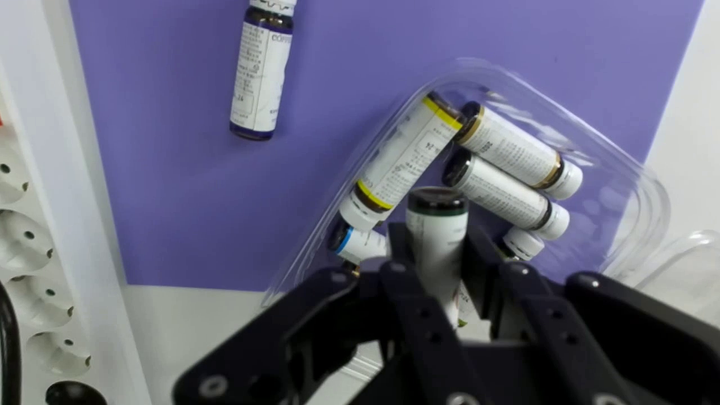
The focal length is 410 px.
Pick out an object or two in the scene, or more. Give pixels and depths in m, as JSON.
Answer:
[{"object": "held bottle", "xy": [436, 225], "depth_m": 0.155}, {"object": "tray", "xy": [607, 197], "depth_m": 0.260}]

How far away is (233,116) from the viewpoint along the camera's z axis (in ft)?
0.714

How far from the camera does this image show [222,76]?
0.227 metres

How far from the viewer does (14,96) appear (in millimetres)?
196

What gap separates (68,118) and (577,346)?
0.267m

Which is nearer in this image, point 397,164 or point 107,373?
point 397,164

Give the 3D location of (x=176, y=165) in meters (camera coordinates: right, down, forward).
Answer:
(-0.112, -0.023, 0.249)

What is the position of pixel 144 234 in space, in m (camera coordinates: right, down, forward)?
(-0.142, 0.019, 0.270)

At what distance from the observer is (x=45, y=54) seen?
0.215 meters

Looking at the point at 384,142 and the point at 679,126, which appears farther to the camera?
the point at 679,126

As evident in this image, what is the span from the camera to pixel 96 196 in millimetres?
257

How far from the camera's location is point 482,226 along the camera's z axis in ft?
0.874

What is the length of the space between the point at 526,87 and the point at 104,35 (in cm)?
23.0

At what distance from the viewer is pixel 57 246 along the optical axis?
0.229m

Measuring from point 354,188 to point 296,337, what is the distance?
4.98 inches

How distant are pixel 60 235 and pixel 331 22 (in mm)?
190

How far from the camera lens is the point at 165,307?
0.976 ft
